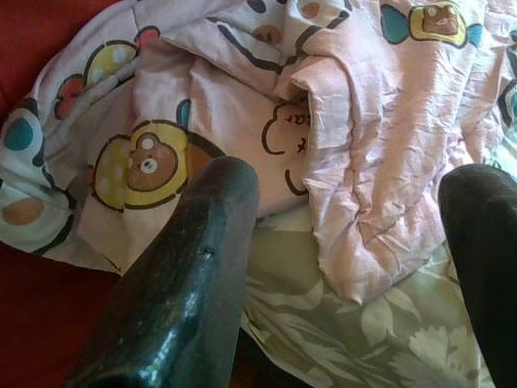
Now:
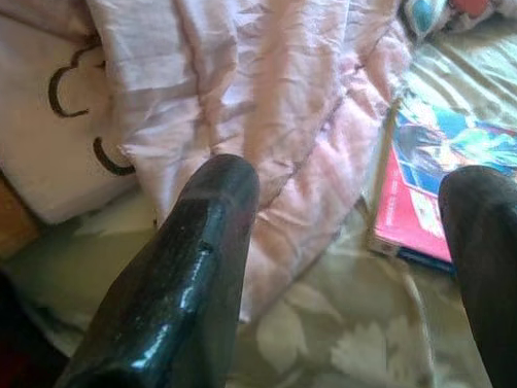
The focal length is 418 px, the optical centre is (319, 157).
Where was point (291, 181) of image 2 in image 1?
[402, 219]
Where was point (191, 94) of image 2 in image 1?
[346, 149]
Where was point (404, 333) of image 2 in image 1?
[462, 340]
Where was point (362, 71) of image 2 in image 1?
[462, 143]
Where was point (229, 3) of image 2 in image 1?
[380, 91]
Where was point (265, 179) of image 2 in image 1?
[386, 214]
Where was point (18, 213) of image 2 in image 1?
hidden
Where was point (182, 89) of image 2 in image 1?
[343, 146]
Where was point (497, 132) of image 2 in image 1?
out of view
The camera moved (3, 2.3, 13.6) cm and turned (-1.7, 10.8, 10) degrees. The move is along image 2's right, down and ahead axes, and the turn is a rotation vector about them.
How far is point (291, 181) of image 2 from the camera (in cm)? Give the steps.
In image 1: (402, 219)
Lens distortion: small
Corrected for the turn = (402, 219) rotated by (1.7, -10.8, -10) degrees = (331, 197)
Disparity in x = 331 - 291 = 40 px
Pixels from centre = 331 - 319 = 12 px
Depth = (focal length * move right - pixels from centre * move ahead) / disparity = (418 * 3 - 12 * 13.6) / 40 = (1254 - 163.2) / 40 = 1090.8 / 40 = 27.3 cm
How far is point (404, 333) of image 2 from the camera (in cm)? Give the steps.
In image 1: (462, 340)
Lens distortion: small
Corrected for the turn = (462, 340) rotated by (1.7, -10.8, -10) degrees = (404, 298)
Disparity in y = 298 - 333 = -35 px
Pixels from centre = 298 - 157 = 141 px
Depth = (focal length * move down - pixels from centre * move ahead) / disparity = (418 * 2.3 - 141 * 13.6) / (-35) = (961.4 - 1917.6) / (-35) = -956.2 / (-35) = 27.3 cm
